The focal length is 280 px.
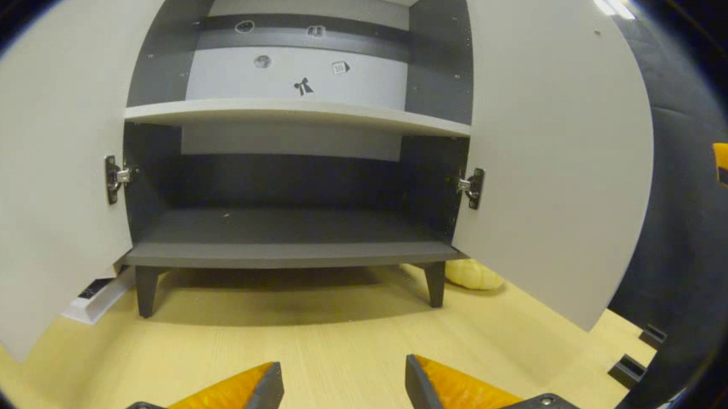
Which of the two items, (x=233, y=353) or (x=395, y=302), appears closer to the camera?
(x=233, y=353)

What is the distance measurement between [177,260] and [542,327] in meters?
0.61

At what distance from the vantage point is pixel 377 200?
0.62m

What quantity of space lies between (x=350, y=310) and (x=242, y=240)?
215mm

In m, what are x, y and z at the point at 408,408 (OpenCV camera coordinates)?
(0.060, 0.258, 0.221)

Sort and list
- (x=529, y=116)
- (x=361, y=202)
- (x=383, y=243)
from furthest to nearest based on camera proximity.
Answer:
(x=361, y=202) > (x=383, y=243) > (x=529, y=116)

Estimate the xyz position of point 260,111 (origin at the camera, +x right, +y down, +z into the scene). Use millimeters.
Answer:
(-119, -128, 288)

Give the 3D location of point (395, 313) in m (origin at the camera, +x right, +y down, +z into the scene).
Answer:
(0.056, 0.203, 0.414)

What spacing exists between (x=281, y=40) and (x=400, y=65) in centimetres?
29.3

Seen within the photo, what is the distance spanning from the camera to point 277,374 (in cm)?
11.6

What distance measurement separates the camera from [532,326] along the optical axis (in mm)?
388

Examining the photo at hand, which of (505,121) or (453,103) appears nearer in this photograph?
(505,121)

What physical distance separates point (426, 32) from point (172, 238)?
2.229ft

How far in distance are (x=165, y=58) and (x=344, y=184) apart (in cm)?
47.7

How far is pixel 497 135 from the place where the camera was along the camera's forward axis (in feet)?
1.06

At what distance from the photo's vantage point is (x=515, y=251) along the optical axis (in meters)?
0.29

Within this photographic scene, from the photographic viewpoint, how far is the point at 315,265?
0.32m

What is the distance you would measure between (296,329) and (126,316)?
0.941 ft

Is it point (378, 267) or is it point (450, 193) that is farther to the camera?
point (378, 267)

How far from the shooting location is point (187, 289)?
0.38 m

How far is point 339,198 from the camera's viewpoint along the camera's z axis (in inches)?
23.42

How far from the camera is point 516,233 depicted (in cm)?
28.9

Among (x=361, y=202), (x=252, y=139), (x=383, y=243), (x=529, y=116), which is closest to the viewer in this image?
(x=529, y=116)
